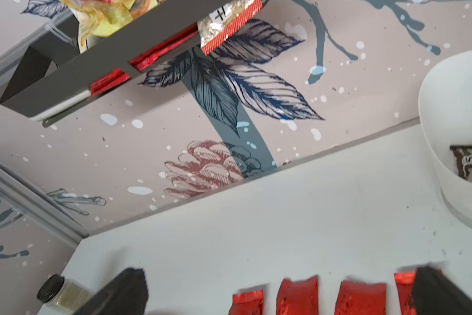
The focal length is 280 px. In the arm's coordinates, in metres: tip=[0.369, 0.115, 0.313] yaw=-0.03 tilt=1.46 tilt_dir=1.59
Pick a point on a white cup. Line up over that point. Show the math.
White cup: at (455, 99)
Going straight down, the gripper lands: below the image
Error right in the image: about 0.164 m
Error up in the image: about 0.248 m
Image right, in the arm's axes = (cos(yaw), sin(yaw)) = (cos(-0.03), sin(-0.03)) = (1.000, -0.030)
Image up, in the arm's axes = (-sin(yaw), cos(yaw)) = (0.030, 1.000)
Move = error right * image right + error up * image up = 0.164 * (1.000, -0.030) + 0.248 * (0.030, 1.000) = (0.171, 0.243) m
Goal = tip + move = (0.369, 0.115) + (0.171, 0.243) = (0.540, 0.358) m
Length of the move = sqrt(0.171^2 + 0.243^2) = 0.297 m
Lined up before moving (within 0.02 m)? 0.297 >= 0.02, so no
